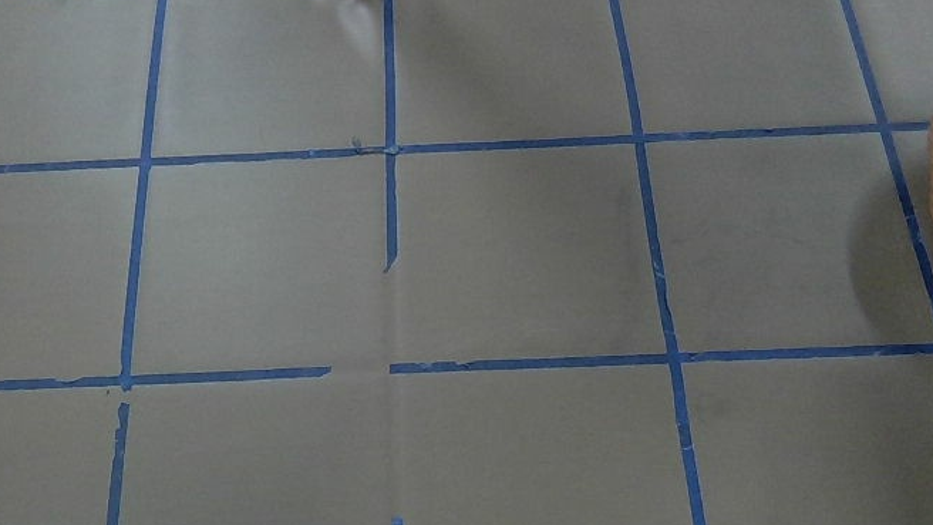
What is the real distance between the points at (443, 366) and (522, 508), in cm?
14.6
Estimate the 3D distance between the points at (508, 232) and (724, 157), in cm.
22.5
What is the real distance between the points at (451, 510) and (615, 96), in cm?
46.4
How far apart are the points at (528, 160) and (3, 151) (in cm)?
53.2
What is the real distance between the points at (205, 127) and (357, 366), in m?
0.312
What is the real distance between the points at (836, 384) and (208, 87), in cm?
67.7
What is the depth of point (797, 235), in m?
0.913
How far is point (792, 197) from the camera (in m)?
0.938
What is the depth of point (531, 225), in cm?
93.9
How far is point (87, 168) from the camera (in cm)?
99.3
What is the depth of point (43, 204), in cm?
98.4
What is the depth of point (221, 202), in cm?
97.0
